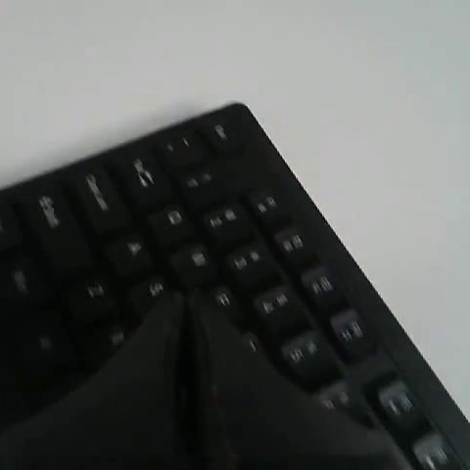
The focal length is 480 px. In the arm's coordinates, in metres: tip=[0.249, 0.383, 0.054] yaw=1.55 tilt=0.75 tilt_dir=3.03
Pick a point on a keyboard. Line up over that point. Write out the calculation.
Keyboard: pixel (49, 266)
Spot straight below the gripper: (164, 371)
Gap right in the picture ≈ -0.043 m
Gap up in the picture ≈ 0.033 m
Picture right, in the arm's axes = (cos(yaw), sin(yaw)) = (cos(1.55), sin(1.55)) = (0.021, 1.000)
Picture up, in the arm's axes = (-sin(yaw), cos(yaw)) = (-1.000, 0.021)
Move = gap right × picture right + gap up × picture up = -0.043 × (0.021, 1.000) + 0.033 × (-1.000, 0.021) = (-0.034, -0.042) m
Target = tip + move = (0.249, 0.383) + (-0.034, -0.042) = (0.215, 0.341) m
Length of the move = √((-0.034)² + (-0.042)²) = 0.054 m
Lined up already (within 0.02 m)? 0.054 ≥ 0.02, so no
